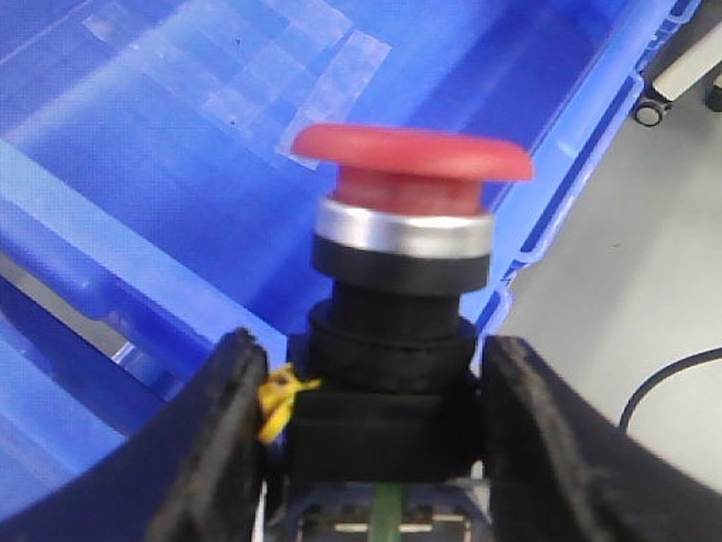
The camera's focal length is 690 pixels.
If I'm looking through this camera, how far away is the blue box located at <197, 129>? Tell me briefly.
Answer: Somewhere near 17.2in.
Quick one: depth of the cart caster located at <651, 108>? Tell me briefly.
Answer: Its depth is about 62.9in.
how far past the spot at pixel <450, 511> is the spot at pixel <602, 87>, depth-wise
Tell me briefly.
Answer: Something like 7.5in.
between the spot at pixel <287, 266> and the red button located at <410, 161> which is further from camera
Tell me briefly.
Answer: Looks like the spot at pixel <287, 266>.
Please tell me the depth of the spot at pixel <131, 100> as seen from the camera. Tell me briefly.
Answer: Roughly 17.1in from the viewpoint.
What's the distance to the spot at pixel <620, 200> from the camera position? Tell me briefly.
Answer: 59.0in, roughly.
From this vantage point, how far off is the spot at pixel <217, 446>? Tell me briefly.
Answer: It's about 3.4in away.
